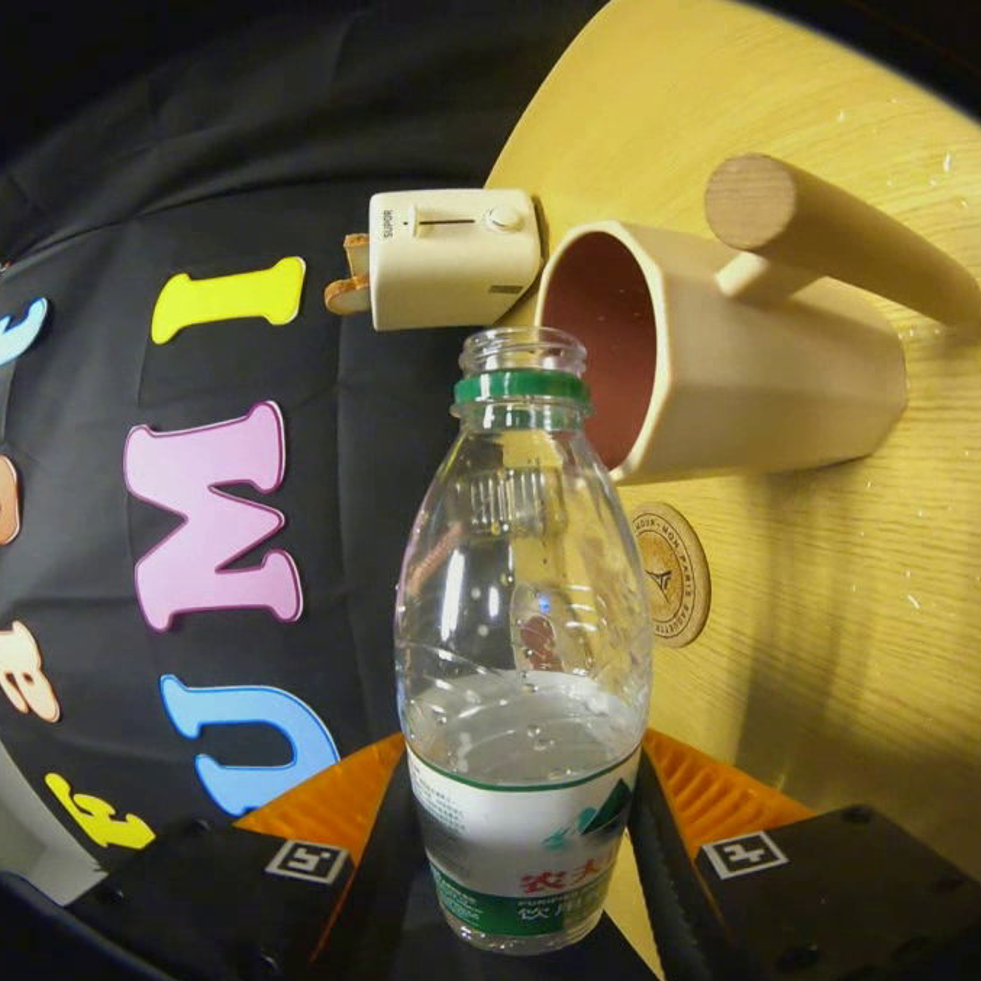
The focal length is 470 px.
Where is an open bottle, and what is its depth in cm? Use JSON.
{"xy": [525, 638], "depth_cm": 9.3}
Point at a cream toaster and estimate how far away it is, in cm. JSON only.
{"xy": [454, 257], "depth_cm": 33.0}
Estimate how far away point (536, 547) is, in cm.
9.5
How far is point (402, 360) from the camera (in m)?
0.62
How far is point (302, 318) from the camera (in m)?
0.57
